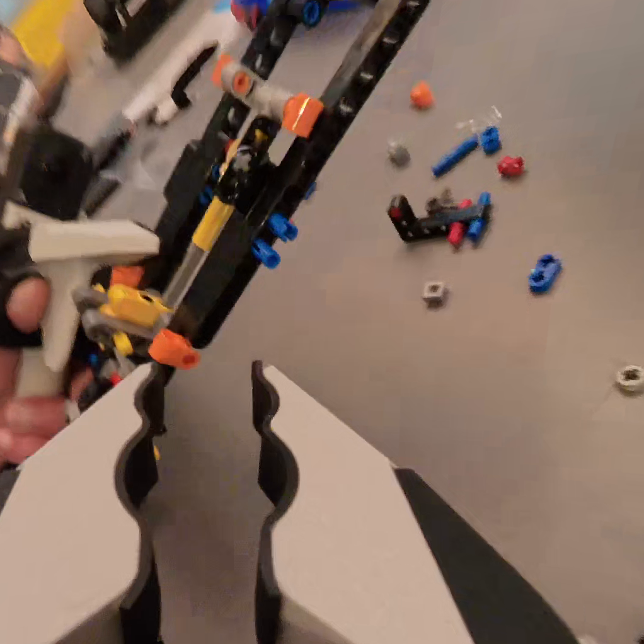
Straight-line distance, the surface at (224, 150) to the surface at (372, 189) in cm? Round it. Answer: Somewhere around 17 centimeters.
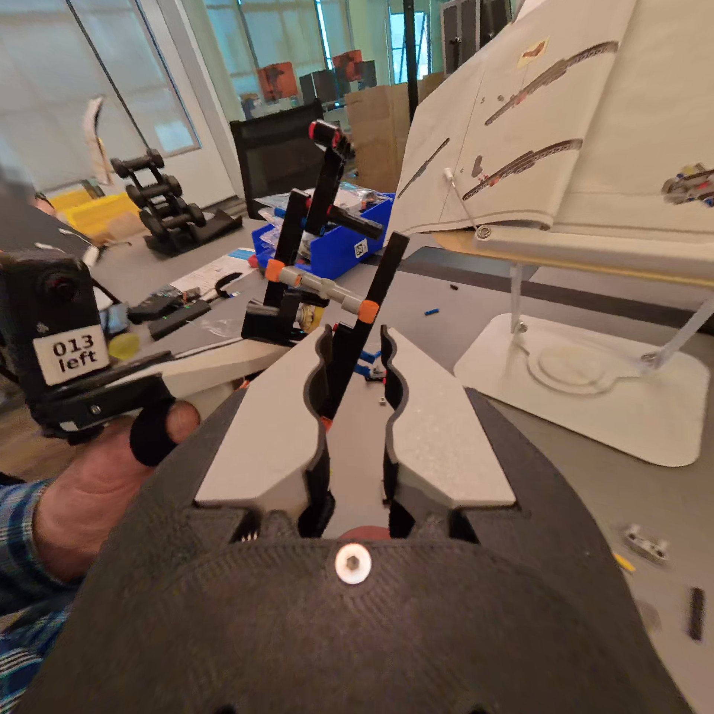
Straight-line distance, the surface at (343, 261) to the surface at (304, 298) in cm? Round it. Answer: Somewhere around 53 centimeters.
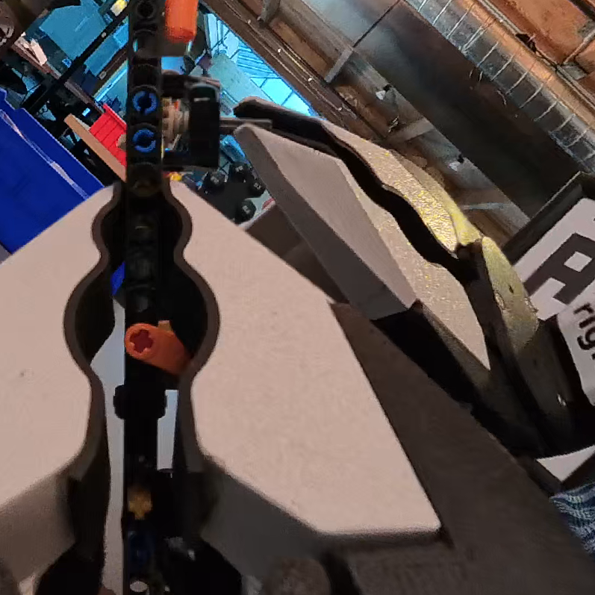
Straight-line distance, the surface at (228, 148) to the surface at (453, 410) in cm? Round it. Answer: Somewhere around 396 centimeters.
